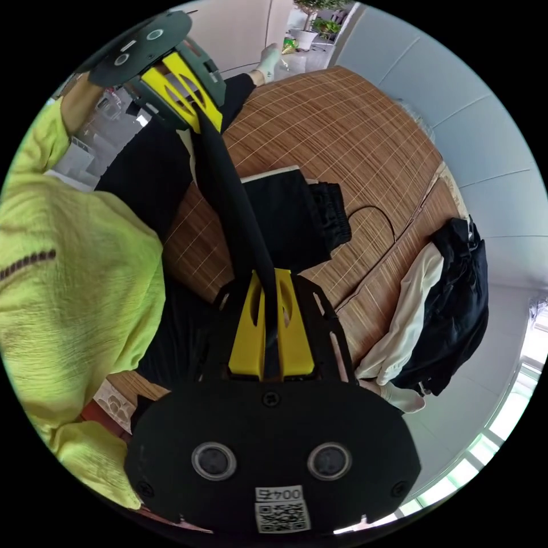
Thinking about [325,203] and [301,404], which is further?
[325,203]

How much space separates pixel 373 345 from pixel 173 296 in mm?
663

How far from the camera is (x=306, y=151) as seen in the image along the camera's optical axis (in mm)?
404

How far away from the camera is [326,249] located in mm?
423

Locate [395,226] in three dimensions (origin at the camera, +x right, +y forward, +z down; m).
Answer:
(0.422, 0.450, -0.186)

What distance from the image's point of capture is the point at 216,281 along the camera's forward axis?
1.449ft

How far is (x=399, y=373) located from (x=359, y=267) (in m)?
0.513

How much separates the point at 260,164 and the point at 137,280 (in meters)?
0.445

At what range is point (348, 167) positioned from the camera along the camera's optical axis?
41.8 centimetres

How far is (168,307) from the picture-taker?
322 millimetres

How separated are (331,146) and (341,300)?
20.14 inches

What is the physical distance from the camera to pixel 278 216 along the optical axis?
1.364ft

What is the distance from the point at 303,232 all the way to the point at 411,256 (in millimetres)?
441

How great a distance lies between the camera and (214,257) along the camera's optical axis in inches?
17.09

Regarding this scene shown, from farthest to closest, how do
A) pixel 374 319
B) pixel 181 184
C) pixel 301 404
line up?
pixel 374 319 → pixel 181 184 → pixel 301 404

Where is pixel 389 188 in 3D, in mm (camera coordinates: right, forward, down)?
(411, 434, -330)

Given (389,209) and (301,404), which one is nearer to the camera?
(301,404)

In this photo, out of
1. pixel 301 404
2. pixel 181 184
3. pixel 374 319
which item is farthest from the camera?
pixel 374 319

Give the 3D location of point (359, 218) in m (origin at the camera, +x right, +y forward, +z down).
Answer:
(0.263, 0.439, -0.191)

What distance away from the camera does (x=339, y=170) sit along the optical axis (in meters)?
0.418

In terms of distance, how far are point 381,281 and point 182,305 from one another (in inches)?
23.42

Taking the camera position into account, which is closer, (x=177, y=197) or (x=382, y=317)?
(x=177, y=197)

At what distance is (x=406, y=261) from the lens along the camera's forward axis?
18.41 inches
